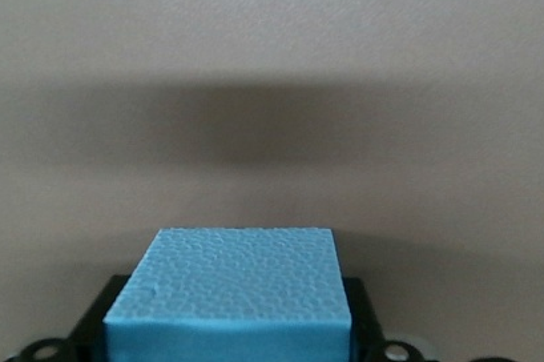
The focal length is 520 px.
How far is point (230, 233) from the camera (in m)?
0.168
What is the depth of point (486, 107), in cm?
17.1
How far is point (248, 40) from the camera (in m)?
0.169
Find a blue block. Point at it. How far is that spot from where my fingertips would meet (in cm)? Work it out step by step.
Where the fingertips would meet: pixel (236, 300), depth ≈ 16.4 cm
Blue block: pixel (228, 325), depth ≈ 12.2 cm
Ahead = object depth - fingertip depth = 12.2 - 16.4 = -4.2 cm
Right of the fingertips ≈ 0.1 cm
Down from the fingertips ≈ -1.0 cm
Straight-line distance = √(ahead² + right² + down²) = √((-4.2)² + 0.1² + (-1.0)²) = 4.3 cm
